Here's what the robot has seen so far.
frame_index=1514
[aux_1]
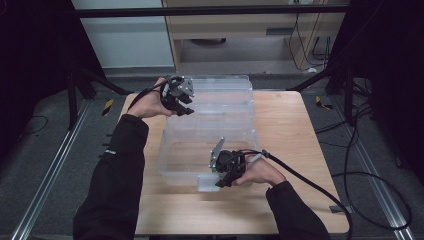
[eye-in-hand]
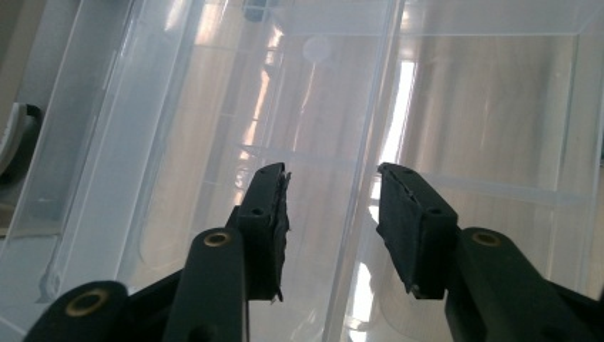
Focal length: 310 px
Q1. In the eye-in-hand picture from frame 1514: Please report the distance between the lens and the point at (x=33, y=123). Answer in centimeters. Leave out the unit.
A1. 143

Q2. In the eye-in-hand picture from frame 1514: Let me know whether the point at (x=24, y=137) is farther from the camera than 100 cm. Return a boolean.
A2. true

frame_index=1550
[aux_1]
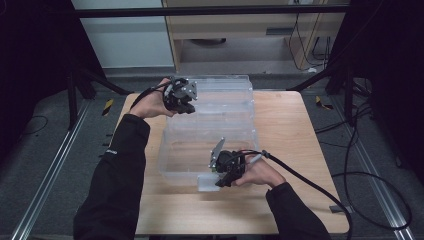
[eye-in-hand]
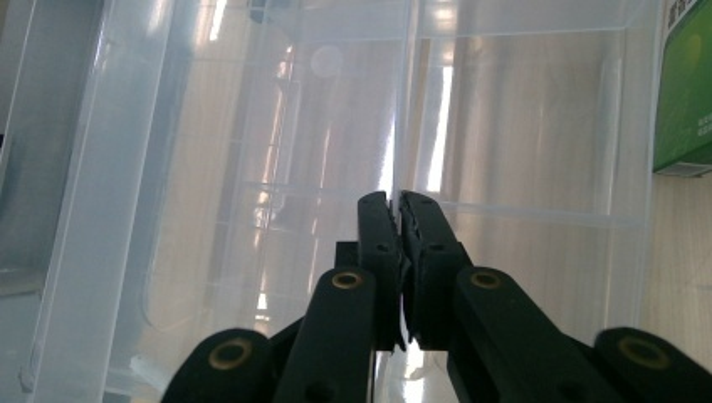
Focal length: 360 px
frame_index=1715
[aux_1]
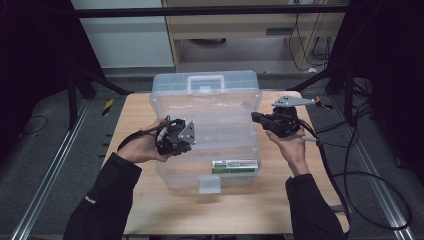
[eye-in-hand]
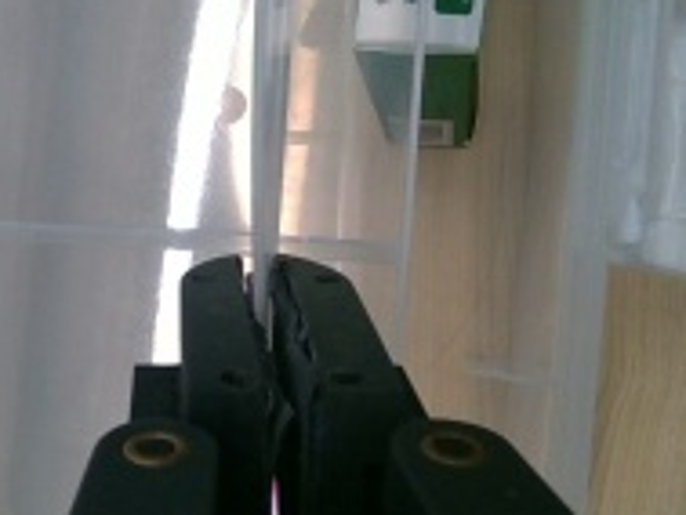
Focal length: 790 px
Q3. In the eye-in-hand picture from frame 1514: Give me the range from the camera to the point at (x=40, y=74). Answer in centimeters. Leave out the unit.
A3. 148

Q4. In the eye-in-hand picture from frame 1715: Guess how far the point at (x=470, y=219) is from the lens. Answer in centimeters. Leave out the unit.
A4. 27

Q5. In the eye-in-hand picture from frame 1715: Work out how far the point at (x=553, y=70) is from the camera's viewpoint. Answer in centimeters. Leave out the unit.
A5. 28

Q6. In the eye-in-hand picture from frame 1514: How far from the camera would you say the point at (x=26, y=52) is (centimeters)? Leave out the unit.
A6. 100

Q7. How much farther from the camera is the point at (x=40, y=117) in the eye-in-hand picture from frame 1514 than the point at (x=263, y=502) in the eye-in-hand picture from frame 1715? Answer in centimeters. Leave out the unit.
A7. 134

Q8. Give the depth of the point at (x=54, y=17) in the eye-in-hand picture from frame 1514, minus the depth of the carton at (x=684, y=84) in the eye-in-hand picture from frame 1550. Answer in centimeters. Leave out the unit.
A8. 131

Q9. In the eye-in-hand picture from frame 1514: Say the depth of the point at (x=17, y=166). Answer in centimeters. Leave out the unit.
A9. 142

